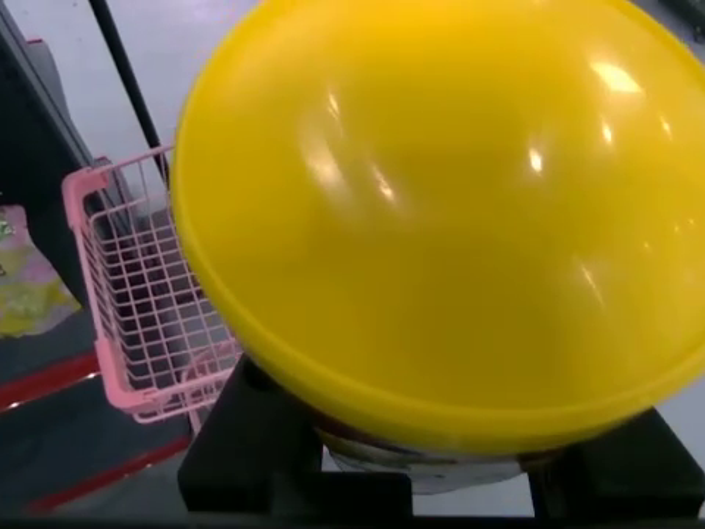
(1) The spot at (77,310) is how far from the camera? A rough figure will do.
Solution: 74 centimeters
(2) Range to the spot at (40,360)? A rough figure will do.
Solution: 70 centimeters
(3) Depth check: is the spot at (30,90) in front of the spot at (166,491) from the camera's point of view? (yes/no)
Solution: Yes
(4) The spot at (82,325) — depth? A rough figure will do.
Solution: 72 centimeters
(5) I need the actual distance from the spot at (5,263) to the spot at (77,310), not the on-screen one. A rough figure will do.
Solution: 14 centimeters
